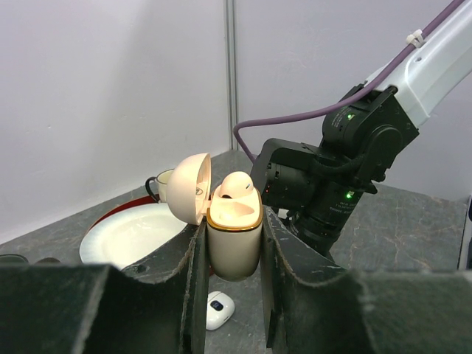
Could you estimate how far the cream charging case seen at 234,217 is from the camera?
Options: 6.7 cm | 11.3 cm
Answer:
11.3 cm
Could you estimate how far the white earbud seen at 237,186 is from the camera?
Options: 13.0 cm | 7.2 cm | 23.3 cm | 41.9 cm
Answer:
13.0 cm
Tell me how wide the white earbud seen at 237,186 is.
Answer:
1.4 cm
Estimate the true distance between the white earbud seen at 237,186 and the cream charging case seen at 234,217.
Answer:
2.1 cm
